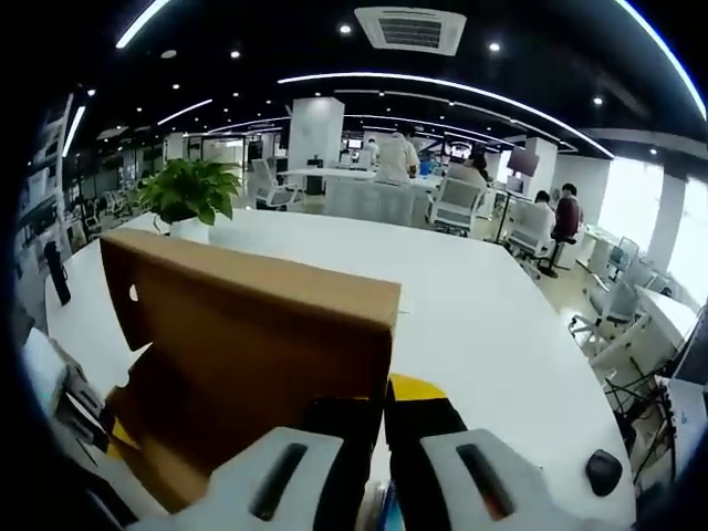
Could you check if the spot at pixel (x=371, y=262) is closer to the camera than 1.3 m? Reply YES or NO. YES
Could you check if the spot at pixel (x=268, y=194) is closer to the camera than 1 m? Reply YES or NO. NO
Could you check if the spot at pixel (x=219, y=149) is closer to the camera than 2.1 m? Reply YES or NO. NO
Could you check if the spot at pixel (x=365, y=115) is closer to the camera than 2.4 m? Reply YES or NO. NO
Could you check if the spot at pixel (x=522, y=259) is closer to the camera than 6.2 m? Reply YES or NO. YES
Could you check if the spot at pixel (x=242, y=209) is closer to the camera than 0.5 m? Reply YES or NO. NO
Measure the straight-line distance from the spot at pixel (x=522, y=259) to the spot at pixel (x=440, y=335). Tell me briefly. Around 3.08 m.
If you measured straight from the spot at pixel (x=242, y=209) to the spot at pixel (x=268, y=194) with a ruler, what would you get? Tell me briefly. roughly 1.49 m
